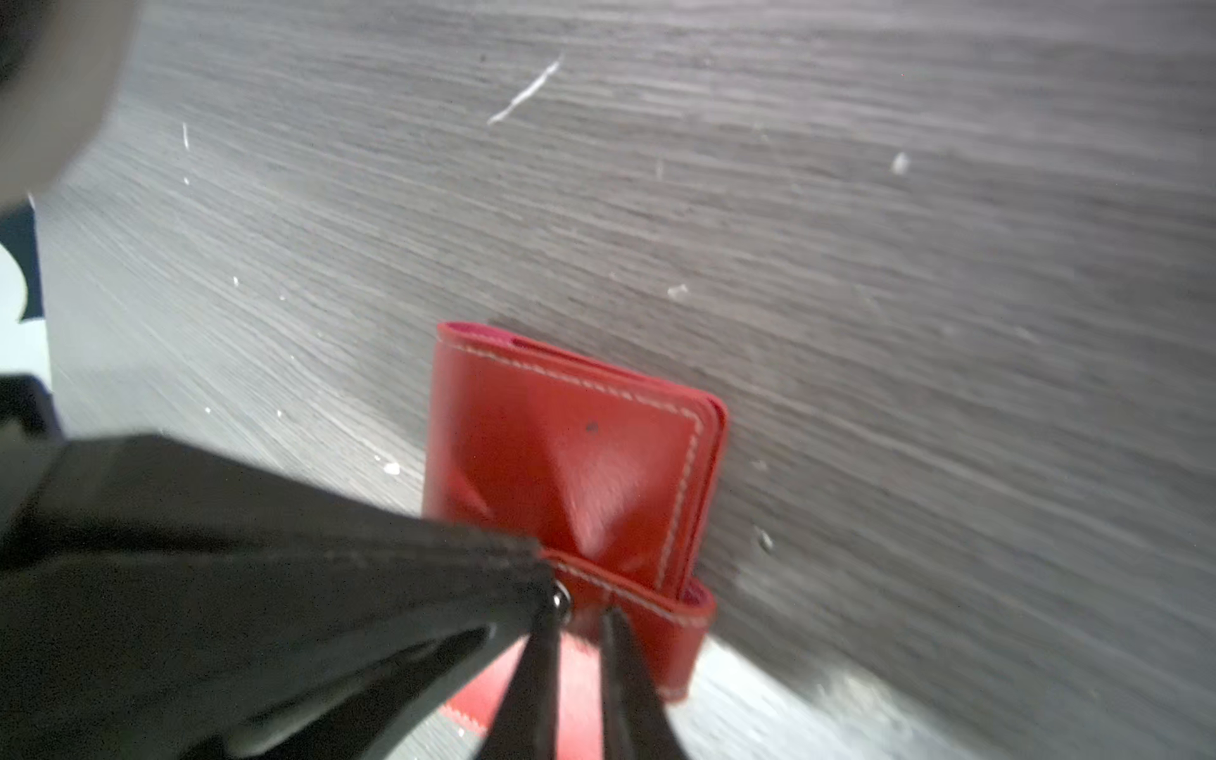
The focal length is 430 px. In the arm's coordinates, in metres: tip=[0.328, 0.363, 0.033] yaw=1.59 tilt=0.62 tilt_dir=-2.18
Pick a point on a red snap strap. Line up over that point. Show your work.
Red snap strap: at (658, 612)
Going straight down, the gripper lands at: (593, 625)
Error right in the picture ~ 0.016 m
Error up in the picture ~ 0.010 m
Picture right, in the arm's axes = (cos(yaw), sin(yaw)) = (cos(1.59), sin(1.59)) = (-0.019, 1.000)
Picture up, in the arm's axes = (-sin(yaw), cos(yaw)) = (-1.000, -0.019)
Move = error right * picture right + error up * picture up = 0.016 * (-0.019, 1.000) + 0.010 * (-1.000, -0.019) = (-0.010, 0.016) m
Target = tip + move = (0.328, 0.363) + (-0.010, 0.016) = (0.318, 0.379) m
Distance to move = sqrt((-0.010)**2 + 0.016**2) = 0.019 m
Lined up before the move (within 0.02 m)? 0.019 < 0.02, so yes
